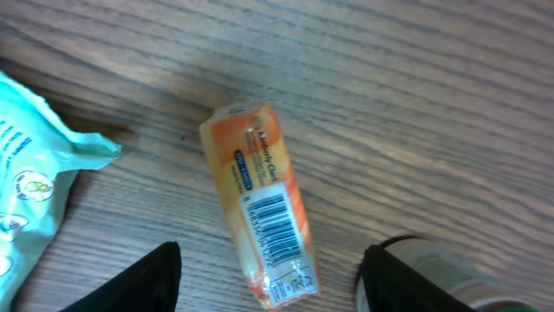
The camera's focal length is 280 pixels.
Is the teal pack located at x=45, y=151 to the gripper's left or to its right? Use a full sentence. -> The teal pack located at x=45, y=151 lies to the gripper's left.
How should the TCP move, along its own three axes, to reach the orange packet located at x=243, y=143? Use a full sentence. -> The TCP reaches the orange packet located at x=243, y=143 after a tool-frame translation of 0.010 m left, 0.038 m up and 0.010 m forward.
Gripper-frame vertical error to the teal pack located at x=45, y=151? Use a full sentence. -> The gripper's vertical error to the teal pack located at x=45, y=151, expressed in its own frame, is 0.032 m up.
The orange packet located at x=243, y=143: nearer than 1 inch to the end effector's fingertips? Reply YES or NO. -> NO
